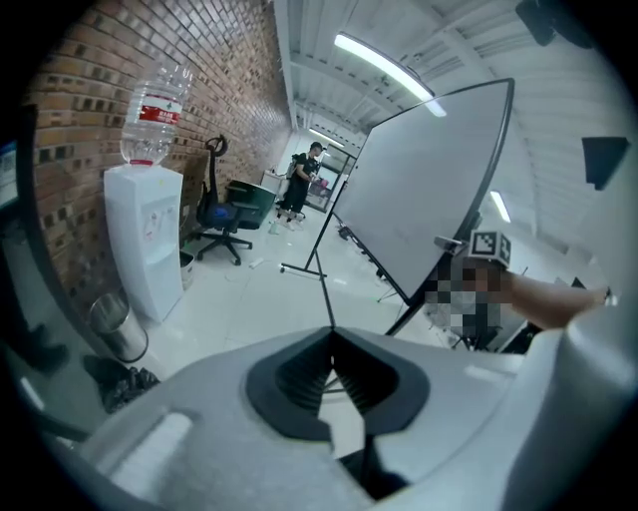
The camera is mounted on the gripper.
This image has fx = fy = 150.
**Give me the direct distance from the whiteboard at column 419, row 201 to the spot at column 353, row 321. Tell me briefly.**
Straight line: 4.1 ft.

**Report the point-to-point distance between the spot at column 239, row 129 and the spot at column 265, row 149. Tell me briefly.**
Best guess: 4.5 ft.

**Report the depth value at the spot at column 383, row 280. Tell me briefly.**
8.2 ft or so.

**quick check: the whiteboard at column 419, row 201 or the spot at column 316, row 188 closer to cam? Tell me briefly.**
Going with the whiteboard at column 419, row 201.

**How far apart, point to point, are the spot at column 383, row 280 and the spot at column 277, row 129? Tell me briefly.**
About 12.2 ft.

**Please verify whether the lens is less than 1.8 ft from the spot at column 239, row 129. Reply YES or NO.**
NO

